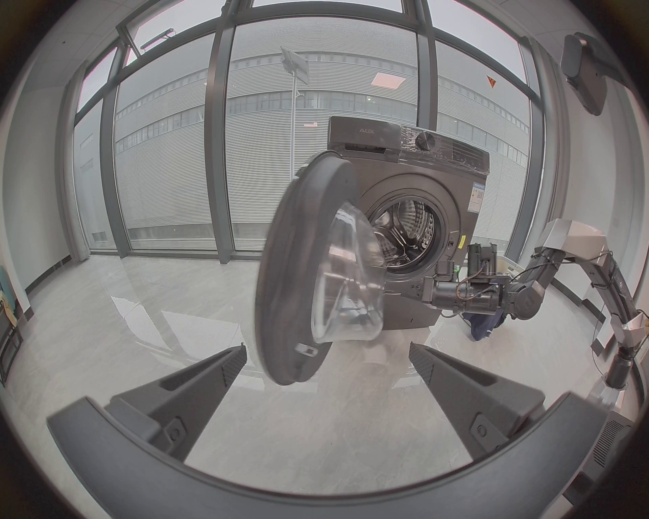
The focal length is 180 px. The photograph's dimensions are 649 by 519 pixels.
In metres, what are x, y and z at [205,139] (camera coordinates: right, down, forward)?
(-0.800, -0.813, 0.904)

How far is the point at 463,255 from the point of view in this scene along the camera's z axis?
60.1cm

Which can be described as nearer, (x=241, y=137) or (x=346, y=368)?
(x=346, y=368)

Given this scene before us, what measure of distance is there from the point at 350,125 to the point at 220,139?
3.637 feet

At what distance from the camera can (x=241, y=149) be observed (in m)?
1.080

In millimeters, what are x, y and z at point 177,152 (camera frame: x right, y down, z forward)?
(-1186, -868, 1020)

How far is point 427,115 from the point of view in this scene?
863 millimetres

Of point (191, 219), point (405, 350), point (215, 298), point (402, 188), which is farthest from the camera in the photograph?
point (191, 219)

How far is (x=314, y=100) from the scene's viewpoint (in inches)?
37.15

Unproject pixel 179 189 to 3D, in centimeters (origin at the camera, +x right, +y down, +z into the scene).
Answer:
(-121.5, -58.8, 116.3)

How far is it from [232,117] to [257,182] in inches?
21.32

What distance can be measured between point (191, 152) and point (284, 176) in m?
0.797

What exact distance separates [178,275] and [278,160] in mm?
1149

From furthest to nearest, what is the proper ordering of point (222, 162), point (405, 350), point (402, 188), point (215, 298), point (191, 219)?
point (191, 219), point (222, 162), point (215, 298), point (405, 350), point (402, 188)

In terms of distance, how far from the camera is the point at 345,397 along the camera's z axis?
51.1 cm

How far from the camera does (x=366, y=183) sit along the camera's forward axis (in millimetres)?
503

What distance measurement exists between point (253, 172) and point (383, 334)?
1.340 meters

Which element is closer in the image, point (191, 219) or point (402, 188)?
point (402, 188)

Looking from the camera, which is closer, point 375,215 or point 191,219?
point 375,215

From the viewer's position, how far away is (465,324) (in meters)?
0.795

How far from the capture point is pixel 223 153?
1078 millimetres

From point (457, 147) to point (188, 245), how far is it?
197.9 cm

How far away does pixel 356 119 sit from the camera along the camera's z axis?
420 millimetres
